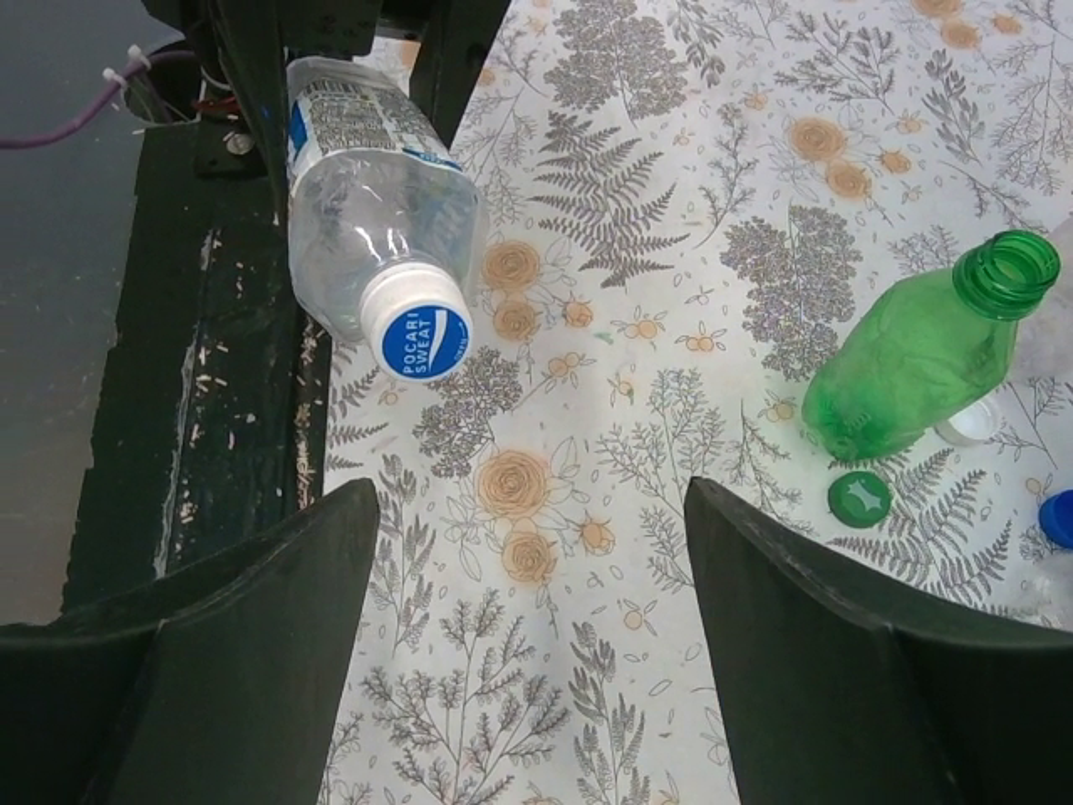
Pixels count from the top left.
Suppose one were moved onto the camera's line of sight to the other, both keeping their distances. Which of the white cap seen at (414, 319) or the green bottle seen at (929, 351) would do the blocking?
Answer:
the white cap
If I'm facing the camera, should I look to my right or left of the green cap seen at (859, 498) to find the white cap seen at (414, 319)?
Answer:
right
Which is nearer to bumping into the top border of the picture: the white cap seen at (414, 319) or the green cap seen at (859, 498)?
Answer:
the white cap
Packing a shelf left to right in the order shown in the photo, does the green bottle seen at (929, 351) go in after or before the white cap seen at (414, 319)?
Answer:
after
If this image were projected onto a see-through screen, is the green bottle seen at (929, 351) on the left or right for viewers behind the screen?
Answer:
left
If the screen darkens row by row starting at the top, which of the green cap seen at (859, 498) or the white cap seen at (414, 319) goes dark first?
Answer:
the white cap
